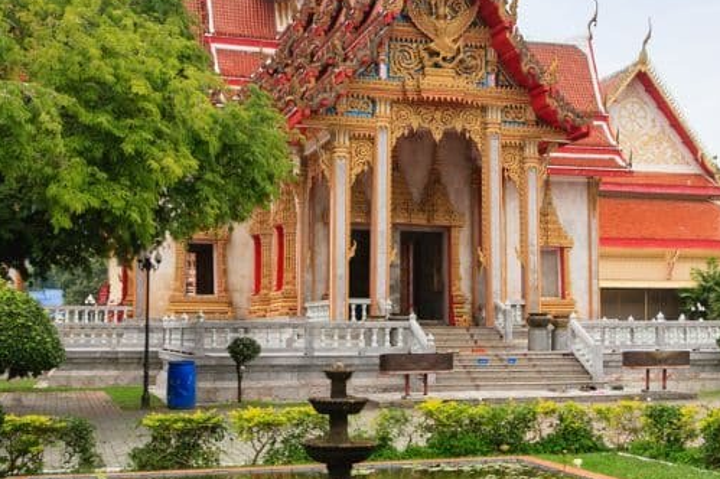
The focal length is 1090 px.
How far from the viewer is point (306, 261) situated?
23.0m

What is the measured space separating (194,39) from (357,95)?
5.01m

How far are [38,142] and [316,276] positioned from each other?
1116 cm

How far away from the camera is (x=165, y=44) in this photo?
46.3 ft

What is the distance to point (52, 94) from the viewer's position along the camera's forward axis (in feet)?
40.8

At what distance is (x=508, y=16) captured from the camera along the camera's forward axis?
21.5 m

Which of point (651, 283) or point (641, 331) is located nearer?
point (641, 331)

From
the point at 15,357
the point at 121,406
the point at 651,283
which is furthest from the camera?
the point at 651,283

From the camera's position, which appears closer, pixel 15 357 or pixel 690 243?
pixel 15 357

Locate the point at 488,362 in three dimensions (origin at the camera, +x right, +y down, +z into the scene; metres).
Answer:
(2.33, 2.24, 19.65)

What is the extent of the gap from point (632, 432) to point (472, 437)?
1775 mm

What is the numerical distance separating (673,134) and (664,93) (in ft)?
4.88

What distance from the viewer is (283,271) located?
2387cm

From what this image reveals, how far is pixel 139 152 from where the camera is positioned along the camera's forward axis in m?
13.2

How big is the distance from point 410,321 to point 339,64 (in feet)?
16.5

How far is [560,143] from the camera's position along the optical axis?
23027mm

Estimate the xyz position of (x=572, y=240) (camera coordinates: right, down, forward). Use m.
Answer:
(5.02, 0.01, 25.54)

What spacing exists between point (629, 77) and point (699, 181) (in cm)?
414

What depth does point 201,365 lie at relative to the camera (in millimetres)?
18194

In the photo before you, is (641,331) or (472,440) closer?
(472,440)

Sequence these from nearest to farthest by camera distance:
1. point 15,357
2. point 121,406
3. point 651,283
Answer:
point 15,357, point 121,406, point 651,283

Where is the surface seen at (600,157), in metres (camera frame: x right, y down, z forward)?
(6.09, -2.07, 27.30)

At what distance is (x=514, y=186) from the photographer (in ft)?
74.1
